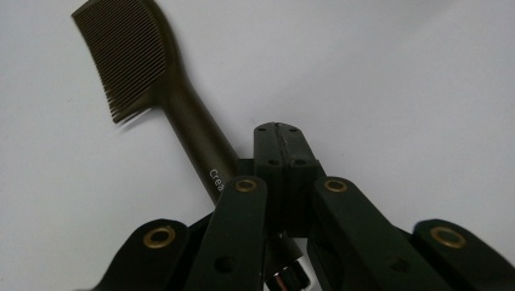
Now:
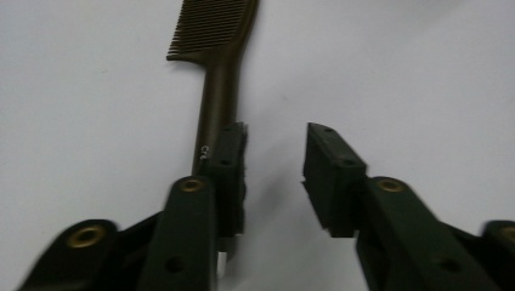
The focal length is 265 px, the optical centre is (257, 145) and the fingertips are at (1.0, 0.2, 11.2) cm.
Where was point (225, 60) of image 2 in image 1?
[174, 83]
